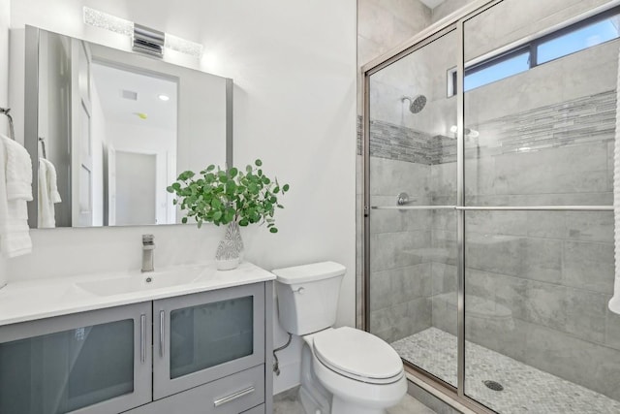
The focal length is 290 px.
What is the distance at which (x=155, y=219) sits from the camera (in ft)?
4.44

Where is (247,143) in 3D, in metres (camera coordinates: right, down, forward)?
(-0.34, -0.35, 1.60)

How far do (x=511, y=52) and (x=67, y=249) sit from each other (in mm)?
2641

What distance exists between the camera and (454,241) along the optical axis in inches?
72.7

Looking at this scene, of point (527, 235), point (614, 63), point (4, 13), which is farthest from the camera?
point (527, 235)

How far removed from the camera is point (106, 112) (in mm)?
1268

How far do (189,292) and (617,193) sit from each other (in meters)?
1.45

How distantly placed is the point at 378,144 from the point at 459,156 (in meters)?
0.58

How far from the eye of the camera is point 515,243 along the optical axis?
6.21 ft

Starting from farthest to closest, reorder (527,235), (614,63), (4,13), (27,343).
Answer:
(527,235)
(614,63)
(4,13)
(27,343)

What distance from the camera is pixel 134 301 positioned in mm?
915

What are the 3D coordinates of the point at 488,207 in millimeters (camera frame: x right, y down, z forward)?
(931, 5, 1518)

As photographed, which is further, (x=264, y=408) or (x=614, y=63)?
(x=614, y=63)

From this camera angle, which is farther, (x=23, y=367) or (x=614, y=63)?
(x=614, y=63)

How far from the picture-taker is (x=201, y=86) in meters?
1.48

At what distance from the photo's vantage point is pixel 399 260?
84.1 inches

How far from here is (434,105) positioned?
77.3 inches

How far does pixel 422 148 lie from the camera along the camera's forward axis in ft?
6.84

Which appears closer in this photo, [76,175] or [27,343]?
[27,343]

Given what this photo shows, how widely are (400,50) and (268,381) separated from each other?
2016mm

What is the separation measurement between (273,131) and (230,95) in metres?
0.30

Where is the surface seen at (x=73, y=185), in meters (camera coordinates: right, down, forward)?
(-0.97, -0.09, 1.19)

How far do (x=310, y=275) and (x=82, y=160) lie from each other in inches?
45.1
